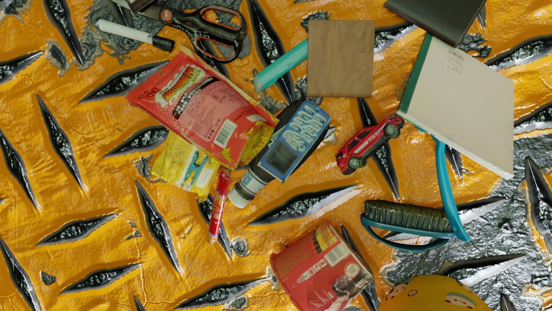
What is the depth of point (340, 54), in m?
0.584
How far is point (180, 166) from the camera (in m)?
0.619
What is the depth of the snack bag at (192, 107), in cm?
58.8
